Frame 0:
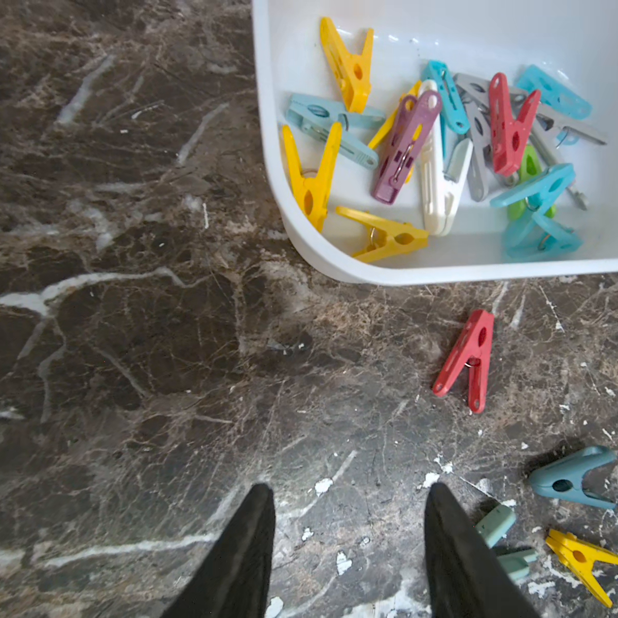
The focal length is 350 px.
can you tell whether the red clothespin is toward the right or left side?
Right.
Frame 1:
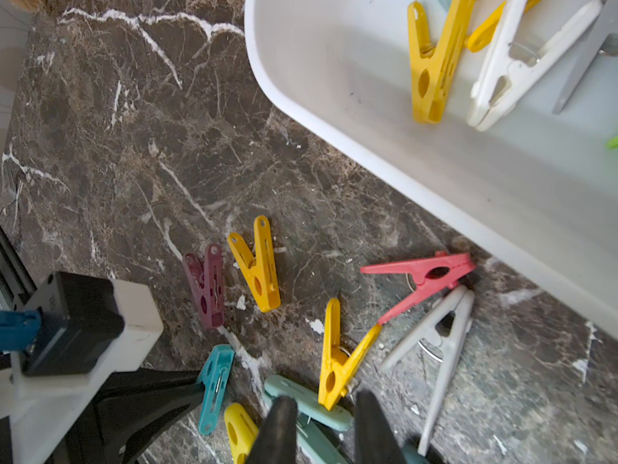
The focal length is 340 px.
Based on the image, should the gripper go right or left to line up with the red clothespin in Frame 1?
Left.
